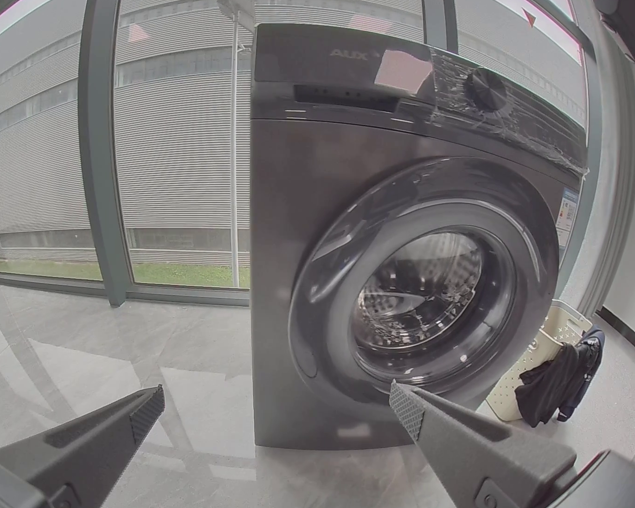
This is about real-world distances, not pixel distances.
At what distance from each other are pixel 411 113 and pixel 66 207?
1516 mm

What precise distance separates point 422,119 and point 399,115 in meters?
0.03

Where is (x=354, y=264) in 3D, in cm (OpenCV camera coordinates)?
(4.6, 1.2, 30.0)

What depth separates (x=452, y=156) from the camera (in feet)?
0.93

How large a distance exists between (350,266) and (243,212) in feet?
2.70

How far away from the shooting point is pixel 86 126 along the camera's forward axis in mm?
636

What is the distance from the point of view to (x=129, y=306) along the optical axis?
0.95 meters

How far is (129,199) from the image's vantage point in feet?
2.97

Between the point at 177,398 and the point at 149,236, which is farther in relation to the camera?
the point at 149,236

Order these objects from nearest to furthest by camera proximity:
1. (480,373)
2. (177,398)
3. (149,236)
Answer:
(480,373) < (177,398) < (149,236)

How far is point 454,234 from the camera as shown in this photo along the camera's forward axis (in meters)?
0.33

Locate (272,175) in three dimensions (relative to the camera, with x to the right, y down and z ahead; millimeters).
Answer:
(-51, -93, 275)

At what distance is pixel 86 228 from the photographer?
89.0 cm

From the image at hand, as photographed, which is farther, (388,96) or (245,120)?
(245,120)

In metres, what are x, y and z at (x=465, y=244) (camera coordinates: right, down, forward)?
(0.225, -0.016, 0.347)

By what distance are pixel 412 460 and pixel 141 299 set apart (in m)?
1.31

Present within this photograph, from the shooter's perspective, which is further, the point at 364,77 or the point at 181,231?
the point at 181,231

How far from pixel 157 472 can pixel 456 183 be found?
817mm

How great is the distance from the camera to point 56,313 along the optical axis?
0.76 meters

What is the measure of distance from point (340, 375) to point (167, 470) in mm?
507

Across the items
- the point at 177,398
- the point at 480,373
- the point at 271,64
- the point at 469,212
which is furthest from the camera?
the point at 177,398

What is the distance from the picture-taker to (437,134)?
0.27 metres

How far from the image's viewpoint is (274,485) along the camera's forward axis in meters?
0.42
